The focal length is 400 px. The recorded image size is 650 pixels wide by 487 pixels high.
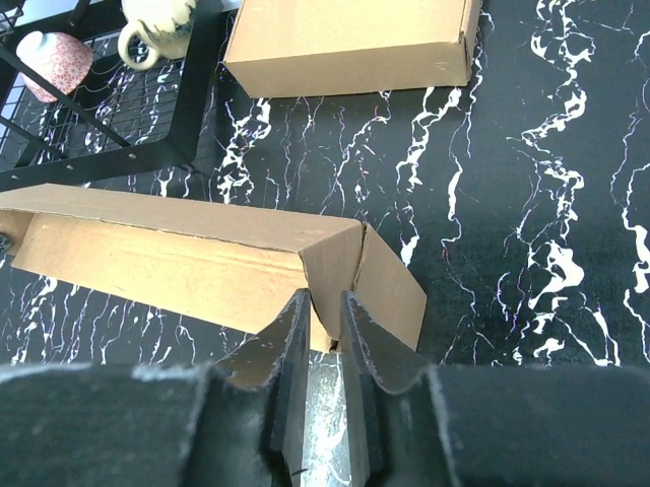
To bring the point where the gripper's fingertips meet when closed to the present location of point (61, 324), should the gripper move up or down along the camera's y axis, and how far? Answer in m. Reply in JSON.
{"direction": "down", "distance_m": 0.078}

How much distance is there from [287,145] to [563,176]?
0.277 meters

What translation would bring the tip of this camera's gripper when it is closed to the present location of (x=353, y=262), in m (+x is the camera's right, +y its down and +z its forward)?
(0.013, -0.013, 0.026)

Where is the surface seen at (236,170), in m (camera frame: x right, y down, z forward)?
(-0.110, -0.091, 0.469)

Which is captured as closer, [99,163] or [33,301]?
[99,163]

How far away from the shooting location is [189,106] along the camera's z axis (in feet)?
1.545

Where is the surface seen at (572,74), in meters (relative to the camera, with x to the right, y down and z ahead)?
(0.220, -0.157, 0.356)

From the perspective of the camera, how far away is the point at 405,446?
44mm

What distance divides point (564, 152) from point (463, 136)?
0.285 ft

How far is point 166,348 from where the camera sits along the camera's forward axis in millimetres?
432

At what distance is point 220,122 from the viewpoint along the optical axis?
1.649ft

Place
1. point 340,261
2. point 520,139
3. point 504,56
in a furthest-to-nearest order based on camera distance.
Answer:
point 504,56, point 520,139, point 340,261

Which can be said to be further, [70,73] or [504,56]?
[70,73]

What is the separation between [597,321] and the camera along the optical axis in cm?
29.5

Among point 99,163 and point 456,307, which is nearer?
point 456,307

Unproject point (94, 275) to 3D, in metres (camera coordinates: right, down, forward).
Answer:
(-0.144, 0.017, 0.242)

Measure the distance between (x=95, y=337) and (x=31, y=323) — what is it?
125 millimetres

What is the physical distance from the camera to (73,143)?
0.607 m

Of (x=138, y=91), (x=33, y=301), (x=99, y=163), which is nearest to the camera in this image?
(x=99, y=163)

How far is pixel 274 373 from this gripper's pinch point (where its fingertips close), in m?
0.076

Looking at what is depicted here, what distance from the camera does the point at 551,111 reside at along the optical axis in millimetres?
354

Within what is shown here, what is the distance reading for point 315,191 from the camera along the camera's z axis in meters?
0.420

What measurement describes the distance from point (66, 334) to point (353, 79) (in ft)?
1.518

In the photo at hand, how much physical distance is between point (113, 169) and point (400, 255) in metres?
0.370

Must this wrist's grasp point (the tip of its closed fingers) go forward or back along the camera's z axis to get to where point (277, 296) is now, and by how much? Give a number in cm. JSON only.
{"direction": "forward", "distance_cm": 4.0}

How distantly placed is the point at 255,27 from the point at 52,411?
1.586 feet

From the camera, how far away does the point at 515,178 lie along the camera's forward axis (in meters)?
0.349
